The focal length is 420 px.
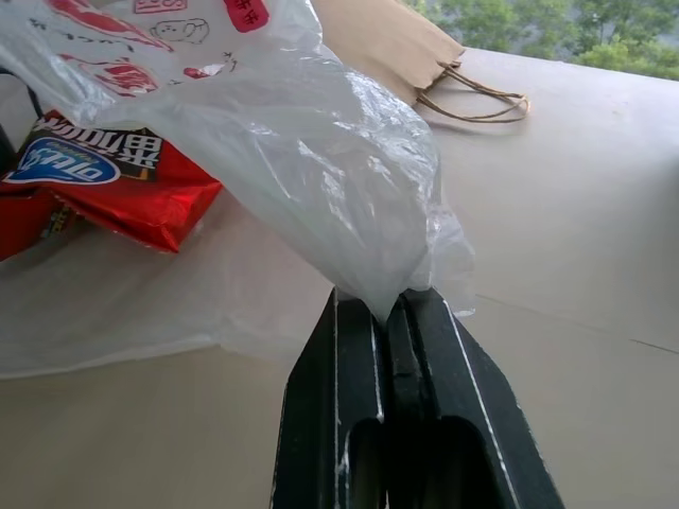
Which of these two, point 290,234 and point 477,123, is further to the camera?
point 477,123

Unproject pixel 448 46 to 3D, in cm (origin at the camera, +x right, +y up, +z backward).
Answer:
(11.4, 20.6, -40.9)

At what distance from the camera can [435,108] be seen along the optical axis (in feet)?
1.253

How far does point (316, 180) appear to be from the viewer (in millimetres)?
87

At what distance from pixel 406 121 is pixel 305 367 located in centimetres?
7.7

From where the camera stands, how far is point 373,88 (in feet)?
0.408

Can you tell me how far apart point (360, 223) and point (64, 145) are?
0.663 feet

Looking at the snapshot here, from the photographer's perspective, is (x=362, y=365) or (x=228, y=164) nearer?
(x=362, y=365)

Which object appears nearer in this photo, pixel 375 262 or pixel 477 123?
pixel 375 262

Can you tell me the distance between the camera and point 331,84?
0.399 ft

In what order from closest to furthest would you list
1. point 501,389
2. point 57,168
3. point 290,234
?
point 501,389 < point 290,234 < point 57,168

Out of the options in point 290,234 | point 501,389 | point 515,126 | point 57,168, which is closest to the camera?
point 501,389

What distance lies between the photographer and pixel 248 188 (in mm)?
88

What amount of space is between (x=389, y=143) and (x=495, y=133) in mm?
298

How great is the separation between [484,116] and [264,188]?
1.144 ft

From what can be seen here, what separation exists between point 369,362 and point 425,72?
375 millimetres

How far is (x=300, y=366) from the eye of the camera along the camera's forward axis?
0.065 m

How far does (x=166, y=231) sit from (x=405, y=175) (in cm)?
14.8

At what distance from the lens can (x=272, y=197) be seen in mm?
86

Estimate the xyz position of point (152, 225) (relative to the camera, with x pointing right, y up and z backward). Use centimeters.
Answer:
(-8.6, 1.4, -19.8)

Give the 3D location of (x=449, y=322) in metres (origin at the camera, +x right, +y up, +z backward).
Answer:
(0.019, -0.011, -0.069)

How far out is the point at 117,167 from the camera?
213 mm

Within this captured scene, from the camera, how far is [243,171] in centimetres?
8.9
